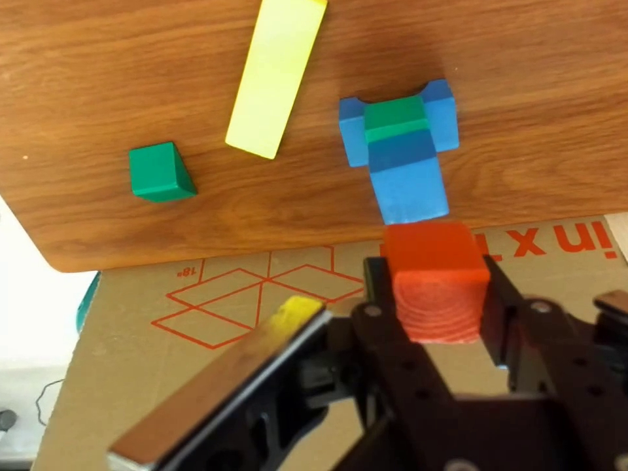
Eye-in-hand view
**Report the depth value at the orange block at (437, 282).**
It's 0.146 meters away.

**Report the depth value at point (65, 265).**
It's 0.373 meters away.

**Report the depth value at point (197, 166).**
It's 0.310 meters away.

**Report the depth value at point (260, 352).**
It's 0.109 meters away.

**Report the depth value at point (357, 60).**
It's 0.260 meters away.

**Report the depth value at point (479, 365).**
It's 0.280 meters away.

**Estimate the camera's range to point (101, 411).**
I'd estimate 0.314 meters.

